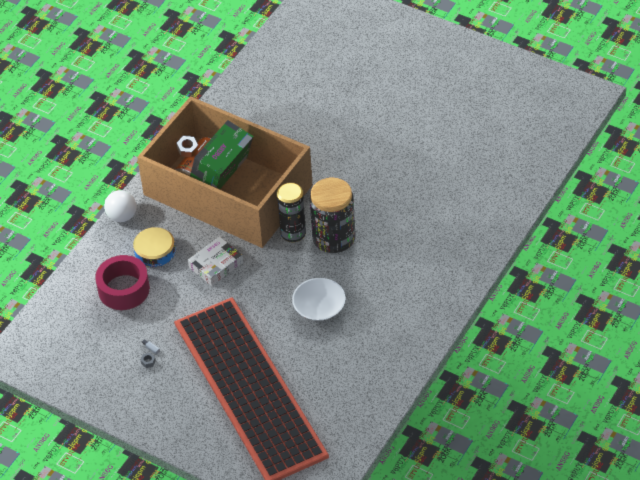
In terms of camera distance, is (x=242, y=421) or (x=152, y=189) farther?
(x=152, y=189)

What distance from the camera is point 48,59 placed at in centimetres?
555.3

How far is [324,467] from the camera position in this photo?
12.562 ft

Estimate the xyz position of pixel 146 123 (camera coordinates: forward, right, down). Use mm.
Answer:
(5383, -463, -311)

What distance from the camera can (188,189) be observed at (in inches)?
164.41

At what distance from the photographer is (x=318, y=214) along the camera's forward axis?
4.075m

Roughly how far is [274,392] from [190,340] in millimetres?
216

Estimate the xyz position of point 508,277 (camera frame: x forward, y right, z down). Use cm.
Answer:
(499.5, 46.7, 9.3)

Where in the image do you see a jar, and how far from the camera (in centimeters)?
(332, 215), 406.4 centimeters

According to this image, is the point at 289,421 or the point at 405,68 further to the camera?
the point at 405,68

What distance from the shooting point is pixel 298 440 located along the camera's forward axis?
3.850m

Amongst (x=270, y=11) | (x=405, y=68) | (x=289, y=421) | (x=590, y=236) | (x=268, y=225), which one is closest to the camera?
(x=289, y=421)

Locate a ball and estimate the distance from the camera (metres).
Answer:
[120, 206], 4.193 metres

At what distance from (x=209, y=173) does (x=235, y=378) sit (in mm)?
461

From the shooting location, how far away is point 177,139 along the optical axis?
430.8 cm

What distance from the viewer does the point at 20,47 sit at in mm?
5588

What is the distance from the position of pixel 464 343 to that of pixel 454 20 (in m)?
1.113

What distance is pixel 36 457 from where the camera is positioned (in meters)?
4.714

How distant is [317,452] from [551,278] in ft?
4.359
